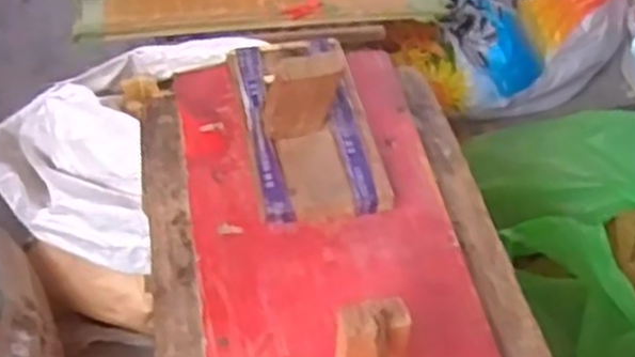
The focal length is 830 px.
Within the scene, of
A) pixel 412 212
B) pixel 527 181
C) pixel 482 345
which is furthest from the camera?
pixel 527 181

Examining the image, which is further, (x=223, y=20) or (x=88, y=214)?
(x=223, y=20)

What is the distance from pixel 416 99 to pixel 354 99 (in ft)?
0.226

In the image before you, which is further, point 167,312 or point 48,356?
point 48,356

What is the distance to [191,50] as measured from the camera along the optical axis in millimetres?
887

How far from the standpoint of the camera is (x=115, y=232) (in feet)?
2.579

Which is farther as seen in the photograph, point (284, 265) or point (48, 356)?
point (48, 356)

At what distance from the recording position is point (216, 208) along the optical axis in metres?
0.554

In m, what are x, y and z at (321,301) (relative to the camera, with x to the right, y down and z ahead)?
(0.003, 0.076, 0.512)

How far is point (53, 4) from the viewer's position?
1.332 metres

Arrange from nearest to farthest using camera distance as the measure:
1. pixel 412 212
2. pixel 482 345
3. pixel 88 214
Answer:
pixel 482 345 < pixel 412 212 < pixel 88 214

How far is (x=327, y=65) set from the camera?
0.520 metres

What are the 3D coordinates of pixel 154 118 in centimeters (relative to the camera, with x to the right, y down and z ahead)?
(-12.2, -4.5, 62.3)

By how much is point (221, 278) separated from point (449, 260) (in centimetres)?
14.5

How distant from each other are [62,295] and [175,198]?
409 mm

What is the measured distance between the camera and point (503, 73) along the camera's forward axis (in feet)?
3.816

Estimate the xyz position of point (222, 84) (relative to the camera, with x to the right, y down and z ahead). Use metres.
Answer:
(-0.071, -0.070, 0.622)

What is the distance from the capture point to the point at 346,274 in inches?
20.73

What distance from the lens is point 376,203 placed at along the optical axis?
0.545 m

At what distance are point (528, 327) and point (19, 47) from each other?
0.990 meters

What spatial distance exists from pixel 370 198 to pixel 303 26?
47.6 centimetres

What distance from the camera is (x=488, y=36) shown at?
45.11 inches

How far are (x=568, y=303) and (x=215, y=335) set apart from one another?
486 millimetres
